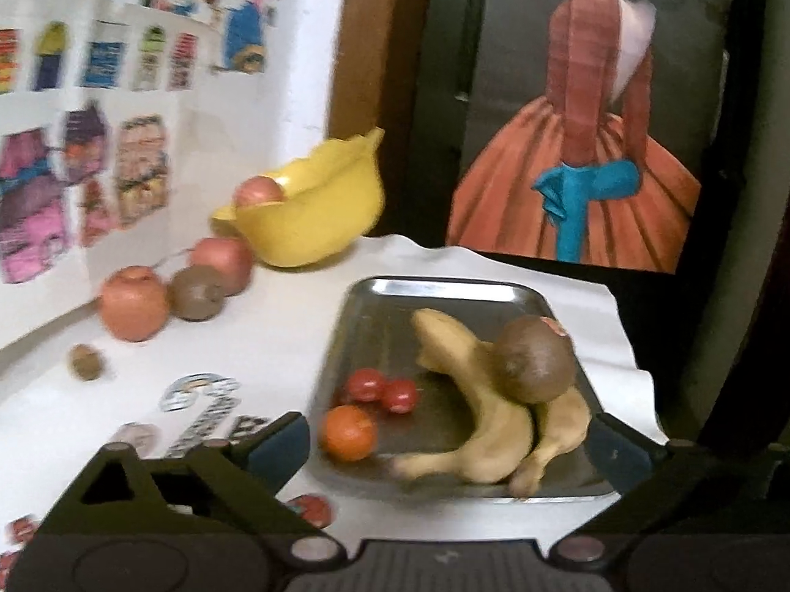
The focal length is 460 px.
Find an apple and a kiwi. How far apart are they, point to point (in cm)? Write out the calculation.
Apple: pixel (133, 306), depth ≈ 30.5 cm
Kiwi: pixel (534, 364), depth ≈ 26.5 cm
Difference in the image plane ≈ 30.9 cm
Depth difference = 30.5 − 26.5 = 4.0 cm
Straight-line distance = √(difference in the image plane² + depth difference²) = √(30.9² + 4.0²) = 31.2 cm
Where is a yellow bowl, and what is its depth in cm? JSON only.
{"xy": [333, 191], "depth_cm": 43.8}
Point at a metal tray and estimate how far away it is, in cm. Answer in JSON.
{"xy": [374, 334], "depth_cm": 40.4}
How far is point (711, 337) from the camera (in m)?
1.08
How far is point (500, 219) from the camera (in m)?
0.93
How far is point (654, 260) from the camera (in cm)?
102.1
